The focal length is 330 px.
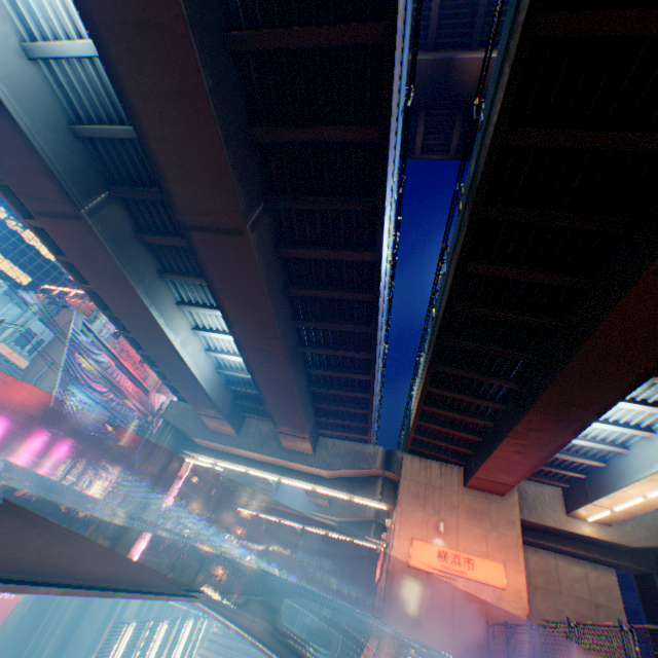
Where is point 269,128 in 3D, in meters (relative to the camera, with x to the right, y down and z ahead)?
(-1.47, -5.01, 8.20)

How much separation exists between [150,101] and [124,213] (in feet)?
18.5

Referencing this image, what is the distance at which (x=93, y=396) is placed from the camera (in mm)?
32969

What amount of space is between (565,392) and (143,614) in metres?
33.1

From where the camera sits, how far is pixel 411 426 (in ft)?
59.6

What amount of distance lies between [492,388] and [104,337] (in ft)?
135

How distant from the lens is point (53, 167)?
8953 mm

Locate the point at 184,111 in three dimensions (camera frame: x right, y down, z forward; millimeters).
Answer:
(-2989, -4500, 6809)

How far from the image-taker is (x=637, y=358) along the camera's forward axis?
8.66 metres

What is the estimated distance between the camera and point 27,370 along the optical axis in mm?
29156

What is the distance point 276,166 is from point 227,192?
177 centimetres

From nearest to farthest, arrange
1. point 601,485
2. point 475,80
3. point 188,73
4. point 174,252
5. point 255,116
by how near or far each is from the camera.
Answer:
1. point 188,73
2. point 255,116
3. point 174,252
4. point 601,485
5. point 475,80

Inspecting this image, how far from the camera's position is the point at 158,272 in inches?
518

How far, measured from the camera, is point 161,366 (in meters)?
17.0

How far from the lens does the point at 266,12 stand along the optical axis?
260 inches

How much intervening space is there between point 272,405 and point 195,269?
311 inches

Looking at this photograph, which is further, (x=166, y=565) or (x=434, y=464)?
(x=434, y=464)

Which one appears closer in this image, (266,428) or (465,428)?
(465,428)

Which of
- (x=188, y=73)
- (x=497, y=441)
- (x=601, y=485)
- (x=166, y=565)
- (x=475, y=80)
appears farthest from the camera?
(x=475, y=80)

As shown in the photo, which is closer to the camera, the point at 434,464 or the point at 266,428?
the point at 434,464

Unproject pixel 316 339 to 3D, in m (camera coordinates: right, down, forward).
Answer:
(-0.57, 0.48, 14.53)

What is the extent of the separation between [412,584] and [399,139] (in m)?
19.5

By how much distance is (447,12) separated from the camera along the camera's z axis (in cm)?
1650
